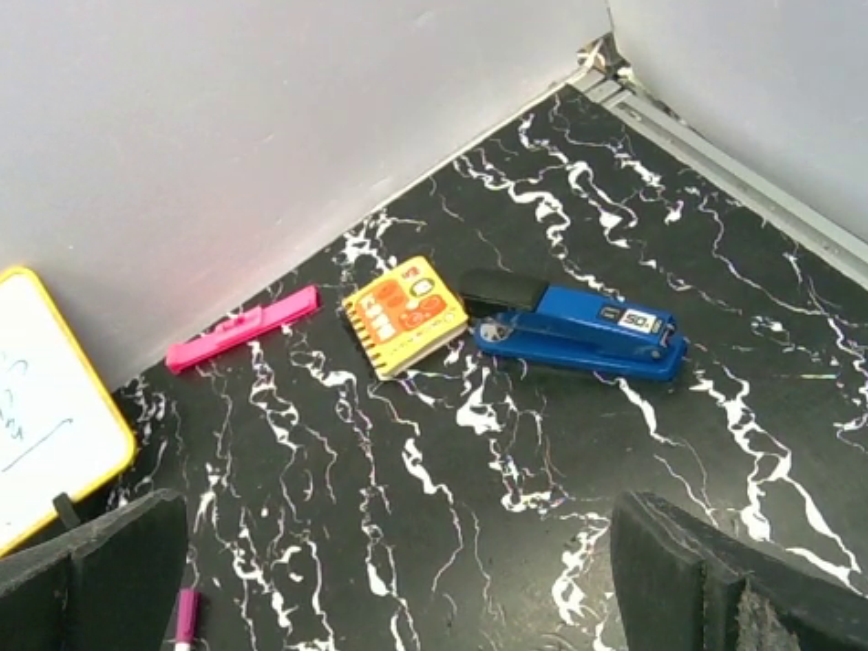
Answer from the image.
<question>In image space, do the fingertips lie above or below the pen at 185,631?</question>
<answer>above</answer>
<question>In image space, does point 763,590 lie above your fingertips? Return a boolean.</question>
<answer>false</answer>
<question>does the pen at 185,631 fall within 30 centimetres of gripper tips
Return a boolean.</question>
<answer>false</answer>
